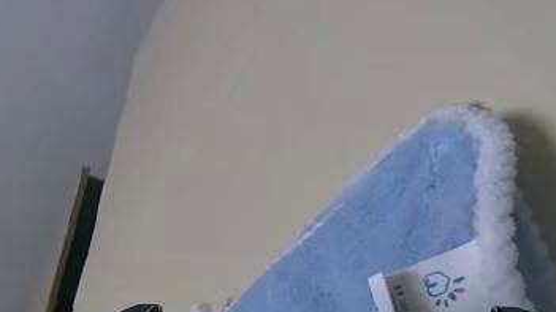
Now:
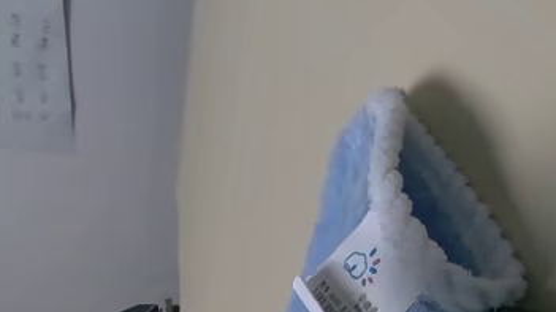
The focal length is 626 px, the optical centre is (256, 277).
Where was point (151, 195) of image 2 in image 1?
[99, 53]
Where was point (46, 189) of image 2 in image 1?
out of view
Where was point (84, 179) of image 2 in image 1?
[33, 10]
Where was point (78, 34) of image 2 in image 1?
out of view
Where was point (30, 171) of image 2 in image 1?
out of view
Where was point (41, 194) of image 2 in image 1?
out of view
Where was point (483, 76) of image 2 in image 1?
out of view
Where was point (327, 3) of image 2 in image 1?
out of view
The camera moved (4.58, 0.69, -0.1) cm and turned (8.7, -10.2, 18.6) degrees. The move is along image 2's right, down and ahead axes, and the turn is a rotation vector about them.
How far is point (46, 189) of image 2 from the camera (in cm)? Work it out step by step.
Match in image 1: out of view, so can't triangulate
Depth by eye ≈ 147.0 cm
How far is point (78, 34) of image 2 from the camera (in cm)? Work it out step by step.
Match in image 1: out of view, so can't triangulate
Depth by eye ≈ 120.3 cm
